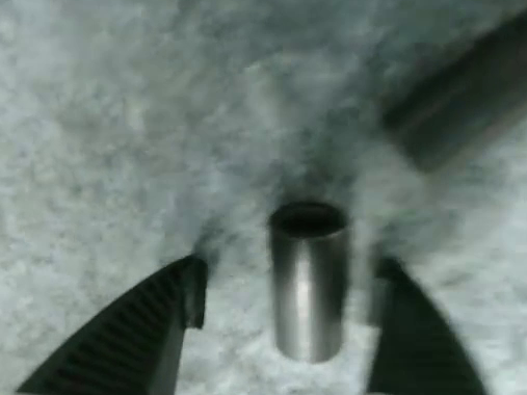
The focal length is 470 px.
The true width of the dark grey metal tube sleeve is two centimetres.
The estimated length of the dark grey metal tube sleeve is four centimetres.
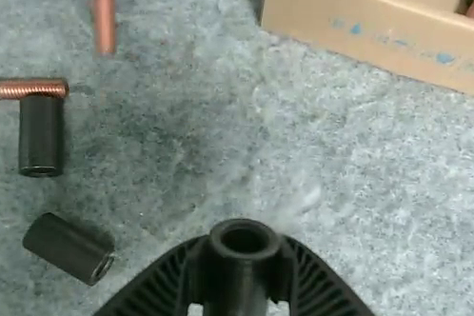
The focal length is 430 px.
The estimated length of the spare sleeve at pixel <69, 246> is four centimetres.
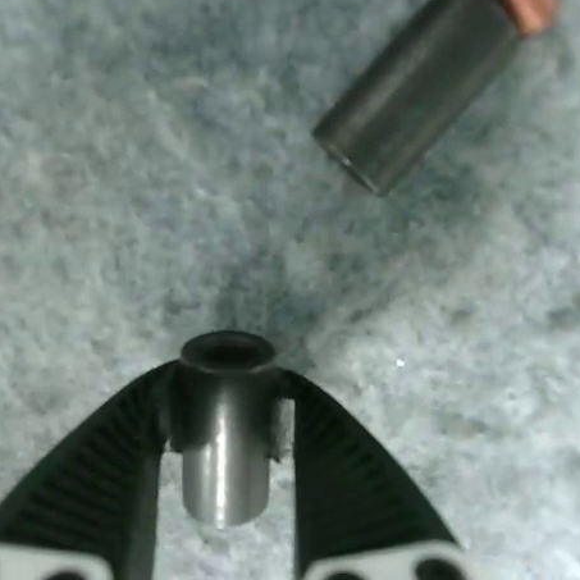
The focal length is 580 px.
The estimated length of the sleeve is four centimetres.
